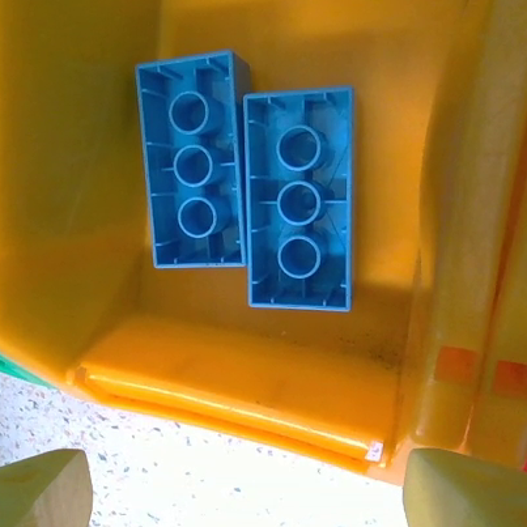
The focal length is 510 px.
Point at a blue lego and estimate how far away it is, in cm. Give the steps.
Location: (188, 96)
Edges: (192, 56), (198, 265)
Span in the image = sqrt((198 - 192)**2 + (265 - 56)**2) = 209 px
Physical span ~ 6.3 cm
Depth = focal length * physical span / span in the image = 510 * 6.3 / 209 = 15.4 cm
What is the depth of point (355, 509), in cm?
19.3
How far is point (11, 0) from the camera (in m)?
0.116
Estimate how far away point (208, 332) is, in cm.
18.4
